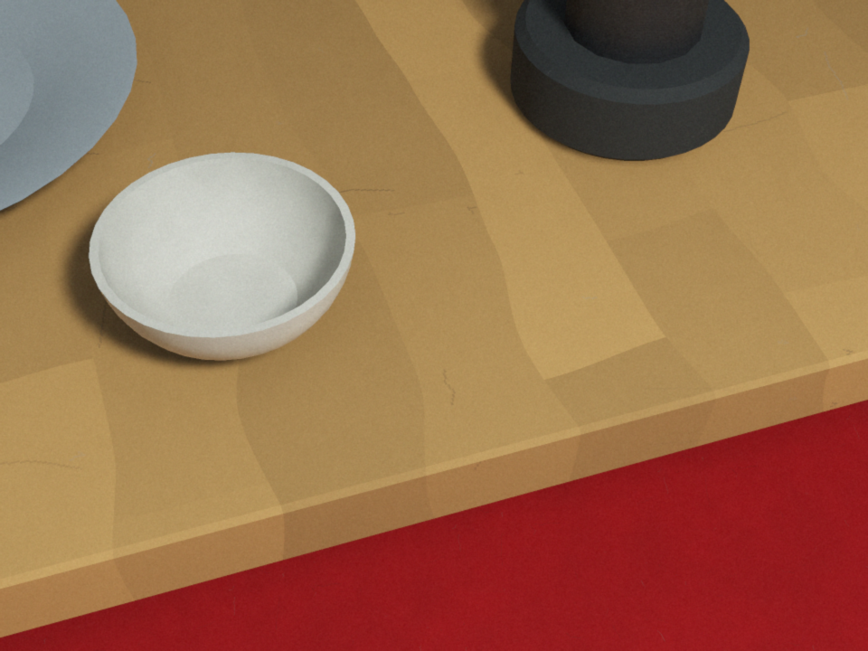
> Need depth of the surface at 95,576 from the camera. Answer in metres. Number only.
0.361
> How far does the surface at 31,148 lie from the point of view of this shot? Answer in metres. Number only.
0.460
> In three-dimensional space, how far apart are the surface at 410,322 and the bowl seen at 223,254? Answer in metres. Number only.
0.073
